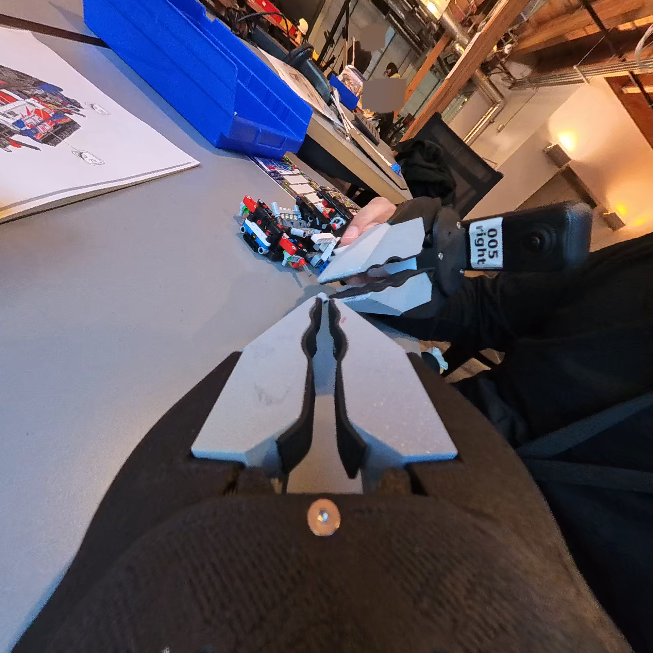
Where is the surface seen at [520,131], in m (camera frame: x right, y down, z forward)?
(3.065, -3.070, 4.320)

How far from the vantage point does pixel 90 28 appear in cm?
39.8

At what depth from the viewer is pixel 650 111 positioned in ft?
11.995

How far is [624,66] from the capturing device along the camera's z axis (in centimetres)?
305.9

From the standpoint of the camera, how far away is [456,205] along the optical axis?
4.430 feet

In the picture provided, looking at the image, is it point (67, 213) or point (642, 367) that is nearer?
point (67, 213)

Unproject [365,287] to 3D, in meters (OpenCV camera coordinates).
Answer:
(0.025, -0.025, 0.176)

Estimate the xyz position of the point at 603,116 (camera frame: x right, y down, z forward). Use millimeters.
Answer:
(3802, -2891, 3765)

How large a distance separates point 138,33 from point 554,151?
5.709 metres

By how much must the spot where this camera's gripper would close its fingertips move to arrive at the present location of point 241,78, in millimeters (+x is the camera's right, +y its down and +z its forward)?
(-161, -458, 369)

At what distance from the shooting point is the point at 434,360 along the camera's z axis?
497 millimetres

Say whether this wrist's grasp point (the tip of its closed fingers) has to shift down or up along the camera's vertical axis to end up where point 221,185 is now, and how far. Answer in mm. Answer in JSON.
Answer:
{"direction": "up", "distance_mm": 160}

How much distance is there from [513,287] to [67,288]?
46.6cm

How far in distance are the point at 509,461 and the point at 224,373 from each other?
0.260 feet

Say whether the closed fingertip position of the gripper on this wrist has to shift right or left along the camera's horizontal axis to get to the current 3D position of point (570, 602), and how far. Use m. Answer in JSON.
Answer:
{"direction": "right", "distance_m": 0.039}

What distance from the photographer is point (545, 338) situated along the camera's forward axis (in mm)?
319

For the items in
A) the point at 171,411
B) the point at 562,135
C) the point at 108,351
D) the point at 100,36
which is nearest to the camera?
the point at 171,411

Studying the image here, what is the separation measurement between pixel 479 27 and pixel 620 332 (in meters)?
6.529

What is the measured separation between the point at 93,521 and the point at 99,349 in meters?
0.127

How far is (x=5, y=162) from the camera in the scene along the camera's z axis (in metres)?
0.181

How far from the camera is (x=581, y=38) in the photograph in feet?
12.301

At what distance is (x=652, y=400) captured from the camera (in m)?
0.217

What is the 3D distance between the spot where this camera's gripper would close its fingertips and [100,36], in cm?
57.4

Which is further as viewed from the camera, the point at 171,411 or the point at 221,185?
the point at 221,185

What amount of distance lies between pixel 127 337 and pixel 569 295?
0.442m

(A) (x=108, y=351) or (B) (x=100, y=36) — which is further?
(B) (x=100, y=36)

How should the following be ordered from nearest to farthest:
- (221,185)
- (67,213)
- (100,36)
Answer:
(67,213) → (221,185) → (100,36)
